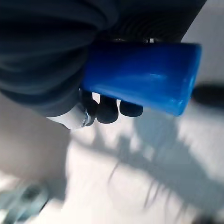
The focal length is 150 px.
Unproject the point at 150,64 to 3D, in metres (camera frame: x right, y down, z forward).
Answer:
(0.020, -0.024, 0.077)

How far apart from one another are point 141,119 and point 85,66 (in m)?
0.310

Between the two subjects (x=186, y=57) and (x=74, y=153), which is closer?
(x=186, y=57)

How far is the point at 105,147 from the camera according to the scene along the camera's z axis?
0.401 metres

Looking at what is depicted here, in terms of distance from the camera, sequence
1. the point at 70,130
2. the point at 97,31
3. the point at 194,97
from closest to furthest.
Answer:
1. the point at 97,31
2. the point at 194,97
3. the point at 70,130

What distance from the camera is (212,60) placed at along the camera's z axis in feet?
1.166

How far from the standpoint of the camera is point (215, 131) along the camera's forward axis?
0.345 metres

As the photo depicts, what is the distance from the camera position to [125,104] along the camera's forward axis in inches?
5.23

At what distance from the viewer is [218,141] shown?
0.341 meters

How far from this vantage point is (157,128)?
1.235ft

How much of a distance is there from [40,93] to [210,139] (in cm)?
39.0

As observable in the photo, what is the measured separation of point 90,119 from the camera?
0.404 ft

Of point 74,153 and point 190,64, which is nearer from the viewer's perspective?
point 190,64

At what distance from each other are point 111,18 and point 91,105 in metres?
0.070

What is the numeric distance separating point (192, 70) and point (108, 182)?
38.5cm

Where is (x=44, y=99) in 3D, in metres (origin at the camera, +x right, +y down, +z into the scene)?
(-0.032, -0.006, 0.072)

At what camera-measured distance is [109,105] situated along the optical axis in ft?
0.425

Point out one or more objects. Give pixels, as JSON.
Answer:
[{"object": "blue cylindrical plastic grip", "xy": [144, 76]}]
